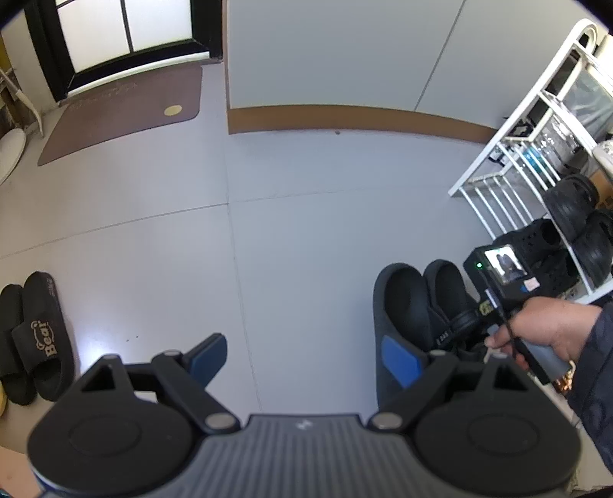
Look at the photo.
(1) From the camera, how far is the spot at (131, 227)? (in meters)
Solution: 0.513 m
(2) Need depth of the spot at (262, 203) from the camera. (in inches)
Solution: 22.5 in
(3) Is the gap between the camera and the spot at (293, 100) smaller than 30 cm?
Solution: No
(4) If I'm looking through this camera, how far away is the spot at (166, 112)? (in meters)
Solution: 0.669 m
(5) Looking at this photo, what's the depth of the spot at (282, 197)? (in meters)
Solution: 0.584 m
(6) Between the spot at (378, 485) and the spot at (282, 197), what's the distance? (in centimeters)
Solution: 58.1 cm
